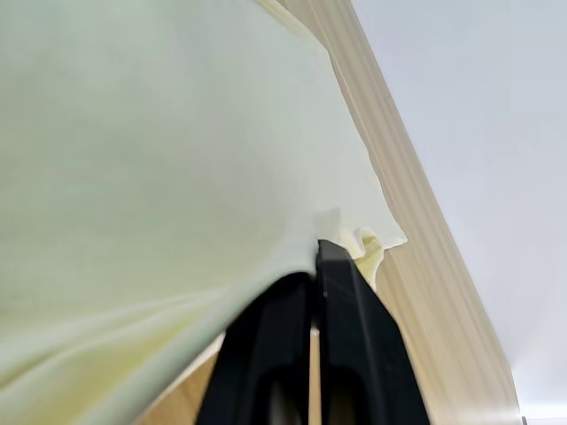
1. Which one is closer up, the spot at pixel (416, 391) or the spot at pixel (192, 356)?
The closer one is the spot at pixel (416, 391).
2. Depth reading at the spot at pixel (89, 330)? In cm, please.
It's about 12.9 centimetres away.
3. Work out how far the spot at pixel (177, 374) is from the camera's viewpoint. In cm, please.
I'd say 7.2 centimetres.
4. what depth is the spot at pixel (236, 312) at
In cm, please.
6.5 centimetres, roughly.
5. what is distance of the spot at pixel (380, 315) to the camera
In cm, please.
Estimated at 6.2 centimetres.
